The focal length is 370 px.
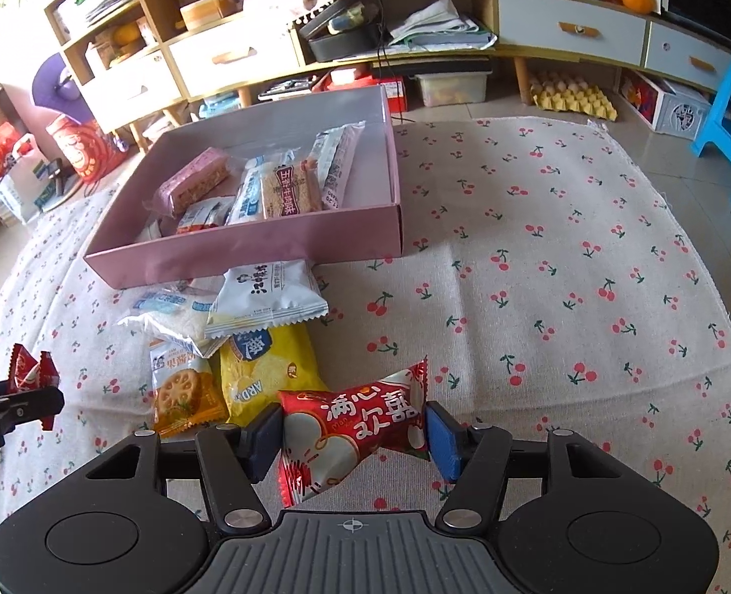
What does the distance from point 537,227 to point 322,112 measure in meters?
0.24

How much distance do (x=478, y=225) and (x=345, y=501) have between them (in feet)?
0.64

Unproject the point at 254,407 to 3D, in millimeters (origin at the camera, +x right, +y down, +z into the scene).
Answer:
(-54, 54, 171)

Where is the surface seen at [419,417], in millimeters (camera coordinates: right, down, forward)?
(19, 41, 121)

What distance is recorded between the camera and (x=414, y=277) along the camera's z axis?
23.3cm

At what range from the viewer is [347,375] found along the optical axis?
200 millimetres

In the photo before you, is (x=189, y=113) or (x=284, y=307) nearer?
(x=284, y=307)

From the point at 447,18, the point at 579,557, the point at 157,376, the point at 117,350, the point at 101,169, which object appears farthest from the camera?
the point at 101,169

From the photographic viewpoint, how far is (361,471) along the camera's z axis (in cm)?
16.7

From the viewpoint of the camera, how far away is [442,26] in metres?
0.78

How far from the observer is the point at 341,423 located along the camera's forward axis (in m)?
0.12

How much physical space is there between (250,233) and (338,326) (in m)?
0.08

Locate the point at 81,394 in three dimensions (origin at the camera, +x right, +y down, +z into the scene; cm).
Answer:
(-21.3, 7.0, 21.2)

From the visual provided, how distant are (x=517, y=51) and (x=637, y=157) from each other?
43.7 cm

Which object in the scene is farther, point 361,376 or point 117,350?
point 117,350

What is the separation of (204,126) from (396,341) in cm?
31.8

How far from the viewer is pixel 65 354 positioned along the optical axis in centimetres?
24.0

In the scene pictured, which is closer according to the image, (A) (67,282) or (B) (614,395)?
(B) (614,395)

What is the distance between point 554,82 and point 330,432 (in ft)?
4.25

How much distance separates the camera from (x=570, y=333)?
7.56 inches

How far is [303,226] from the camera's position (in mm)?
222

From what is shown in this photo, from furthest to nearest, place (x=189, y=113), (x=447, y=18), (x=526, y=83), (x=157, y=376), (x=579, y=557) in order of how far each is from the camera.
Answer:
(x=189, y=113) > (x=526, y=83) > (x=447, y=18) > (x=157, y=376) > (x=579, y=557)

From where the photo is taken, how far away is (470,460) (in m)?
0.07
